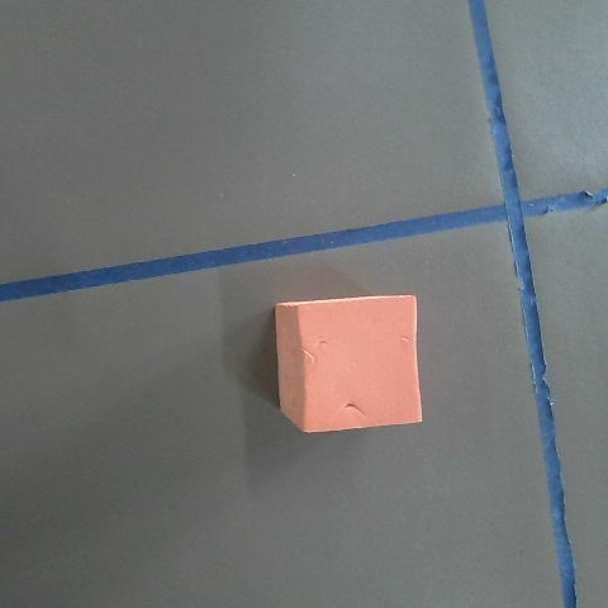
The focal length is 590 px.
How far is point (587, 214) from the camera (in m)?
0.340
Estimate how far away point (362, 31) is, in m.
0.323
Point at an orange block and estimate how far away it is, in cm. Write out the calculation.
Location: (346, 351)
Endpoints: (279, 367), (416, 360)
Size in the image = √((416 - 279)² + (367 - 360)²) = 137 px
Actual size ≈ 6.7 cm
Depth = focal length × actual size / size in the image = 590 × 6.7 / 137 = 28.9 cm
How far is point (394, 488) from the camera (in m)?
0.328
